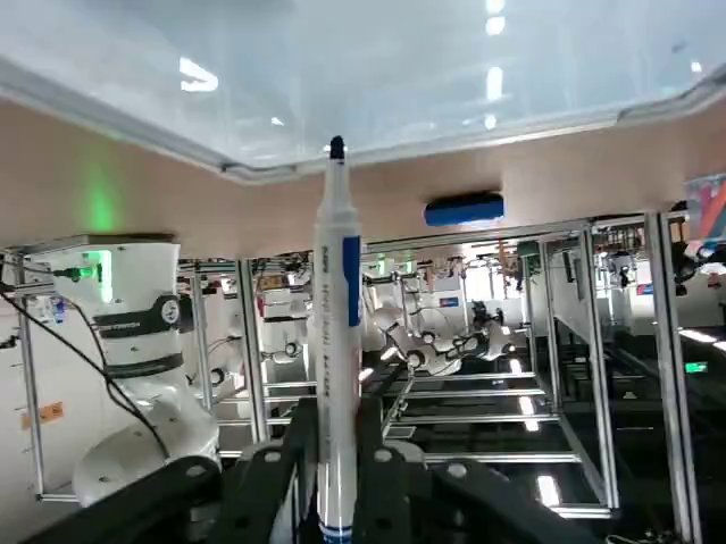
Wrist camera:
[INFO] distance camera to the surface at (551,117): 25.0 centimeters.
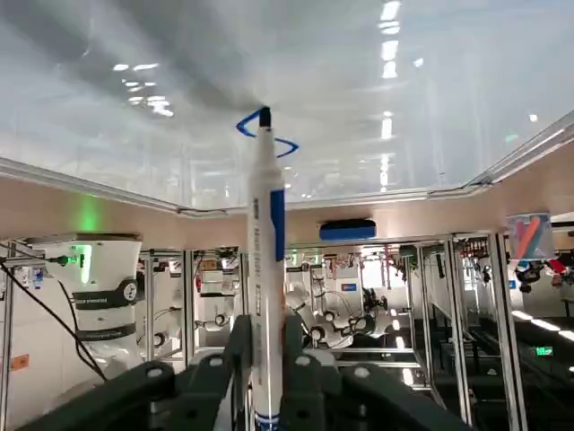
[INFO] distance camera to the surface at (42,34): 8.1 centimeters.
